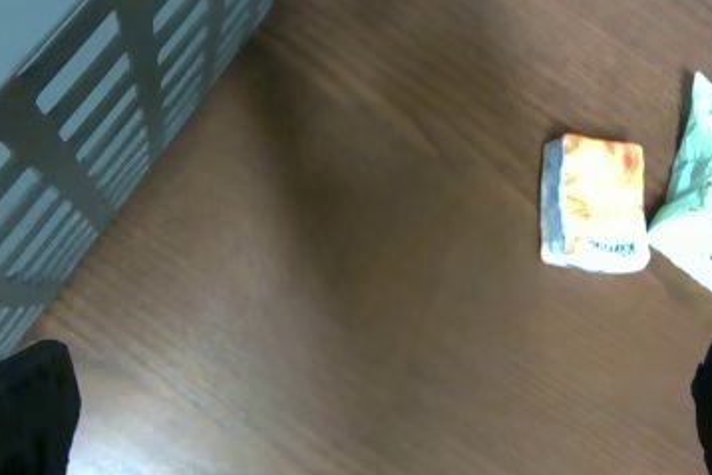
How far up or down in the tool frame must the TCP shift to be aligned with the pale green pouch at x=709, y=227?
12.7 cm down

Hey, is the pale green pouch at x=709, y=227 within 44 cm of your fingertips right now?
yes

